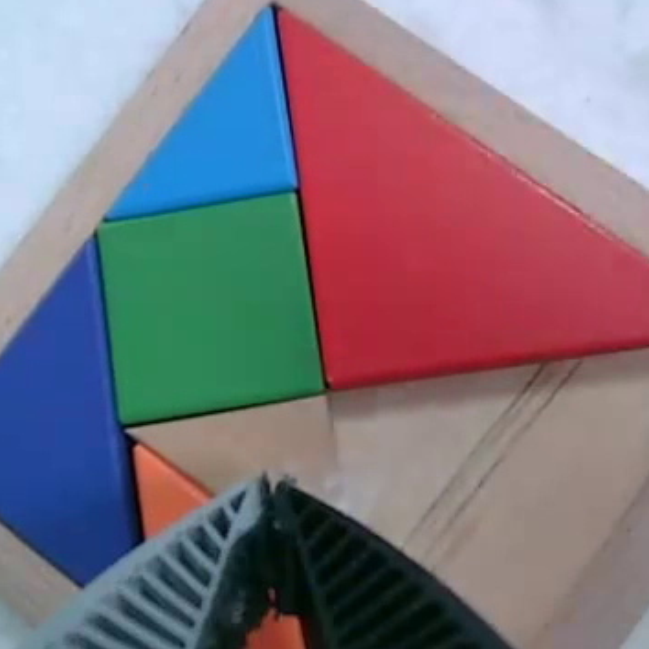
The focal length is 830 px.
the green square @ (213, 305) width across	3 cm.
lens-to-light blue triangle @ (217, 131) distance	14 cm.
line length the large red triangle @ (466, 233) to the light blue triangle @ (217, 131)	5 cm.
